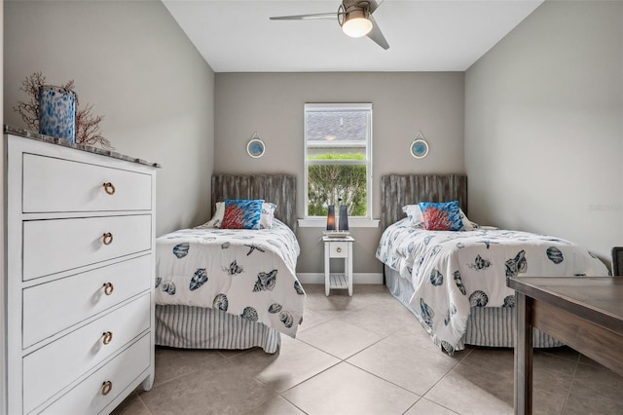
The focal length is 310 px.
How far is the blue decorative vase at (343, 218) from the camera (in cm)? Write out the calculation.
Edge pixels: (343, 204), (343, 231)
Actual size ~ 31.2 cm
Size in the image = 231 - 204 = 27 px
Depth = focal length * actual size / size in the image = 310 * 31.2 / 27 = 358.2 cm
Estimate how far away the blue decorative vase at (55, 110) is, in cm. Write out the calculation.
Edge pixels: (57, 86), (57, 138)
Actual size ~ 19.9 cm
Size in the image = 138 - 86 = 52 px
Depth = focal length * actual size / size in the image = 310 * 19.9 / 52 = 118.6 cm
